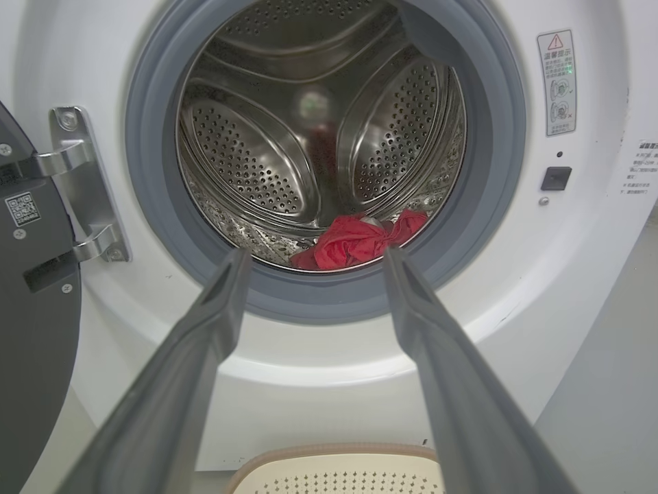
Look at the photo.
* **sensor-to-spot at 553,114 distance:** 27.8cm
* **camera depth of the spot at 135,26:** 23.0cm
* **front-most of the spot at 191,208, the spot at 342,38:** The spot at 191,208
* **the spot at 504,20 z-depth:** 24.0cm
* **the spot at 410,438 depth from viewpoint:** 48.9cm
